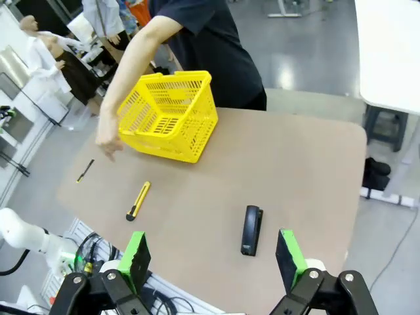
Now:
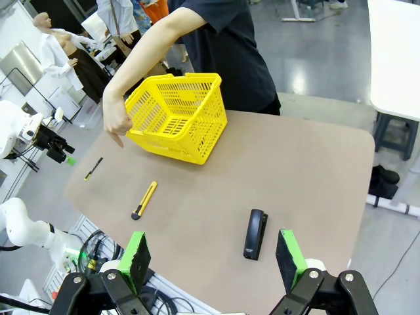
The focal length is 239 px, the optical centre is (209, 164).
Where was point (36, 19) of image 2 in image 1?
[22, 22]
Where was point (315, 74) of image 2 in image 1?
[303, 69]
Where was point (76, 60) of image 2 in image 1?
[63, 62]
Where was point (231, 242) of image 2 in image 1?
[227, 239]
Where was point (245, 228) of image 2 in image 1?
[242, 225]
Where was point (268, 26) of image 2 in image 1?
[254, 22]
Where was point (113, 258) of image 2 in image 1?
[110, 259]
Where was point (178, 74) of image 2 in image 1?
[166, 73]
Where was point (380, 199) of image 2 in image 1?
[372, 191]
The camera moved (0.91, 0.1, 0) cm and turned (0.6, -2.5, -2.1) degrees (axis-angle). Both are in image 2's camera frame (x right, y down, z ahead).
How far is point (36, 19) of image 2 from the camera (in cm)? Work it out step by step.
In image 1: (22, 22)
Lens distortion: too large to triangulate
Depth by eye: about 152.4 cm
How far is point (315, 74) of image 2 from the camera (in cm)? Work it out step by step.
In image 1: (303, 69)
Lens distortion: too large to triangulate
Depth by eye: about 208.9 cm
